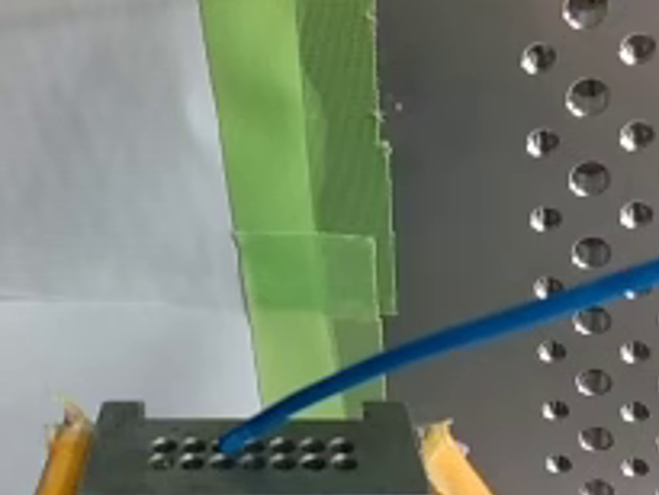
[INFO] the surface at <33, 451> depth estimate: 35 cm
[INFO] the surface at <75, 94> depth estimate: 26 cm
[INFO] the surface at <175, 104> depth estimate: 25 cm
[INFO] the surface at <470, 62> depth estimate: 23 cm
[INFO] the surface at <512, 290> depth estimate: 26 cm
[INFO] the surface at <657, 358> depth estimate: 26 cm
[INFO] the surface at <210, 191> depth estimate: 26 cm
